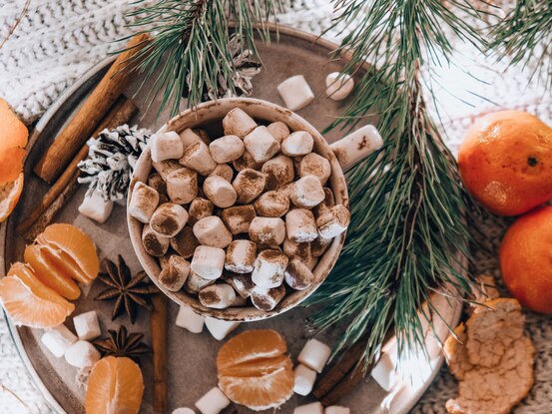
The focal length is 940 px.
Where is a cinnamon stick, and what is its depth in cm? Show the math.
Position in the image: (89, 114)
Endpoints: (42, 179), (146, 34)
Apparent size = √((146 − 42)² + (179 − 34)²) = 178 px
Actual size ≈ 9.6 cm
Distance from the camera = focal length × actual size / apparent size = 940 × 9.6 / 178 = 50.7 cm
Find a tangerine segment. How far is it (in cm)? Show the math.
Position in the image: (256, 369)
Endpoints: (237, 335), (276, 406)
Apparent size = √((276 − 237)² + (406 − 335)²) = 81 px
Actual size ≈ 4.3 cm
Distance from the camera = focal length × actual size / apparent size = 940 × 4.3 / 81 = 49.9 cm
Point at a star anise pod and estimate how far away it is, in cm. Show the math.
Position in the image: (126, 289)
Endpoints: (104, 260), (148, 309)
Apparent size = √((148 − 104)² + (309 − 260)²) = 66 px
Actual size ≈ 3.5 cm
Distance from the camera = focal length × actual size / apparent size = 940 × 3.5 / 66 = 49.8 cm
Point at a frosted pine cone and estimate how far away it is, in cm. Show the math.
Position in the image: (113, 161)
Endpoints: (90, 194), (135, 126)
Apparent size = √((135 − 90)² + (194 − 126)²) = 82 px
Actual size ≈ 4.2 cm
Distance from the camera = focal length × actual size / apparent size = 940 × 4.2 / 82 = 48.1 cm
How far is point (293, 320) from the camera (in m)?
0.511
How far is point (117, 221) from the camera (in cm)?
50.6
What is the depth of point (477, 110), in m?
0.527
